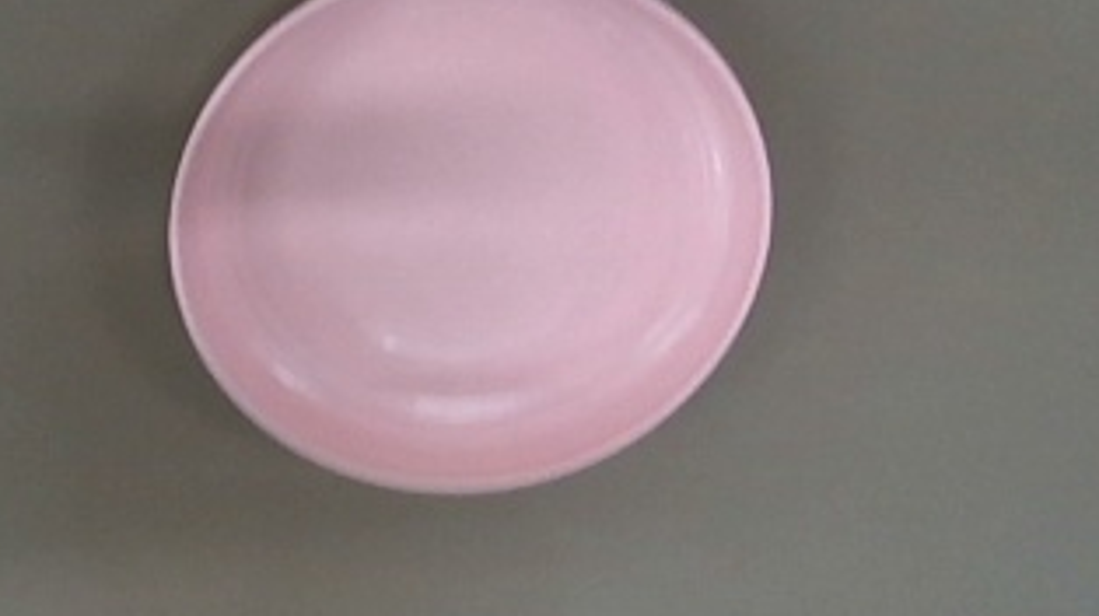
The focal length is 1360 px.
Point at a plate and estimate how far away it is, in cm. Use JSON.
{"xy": [470, 201], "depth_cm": 46.5}
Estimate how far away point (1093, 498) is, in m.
0.537
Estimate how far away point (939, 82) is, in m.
0.460
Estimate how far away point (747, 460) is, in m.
0.520
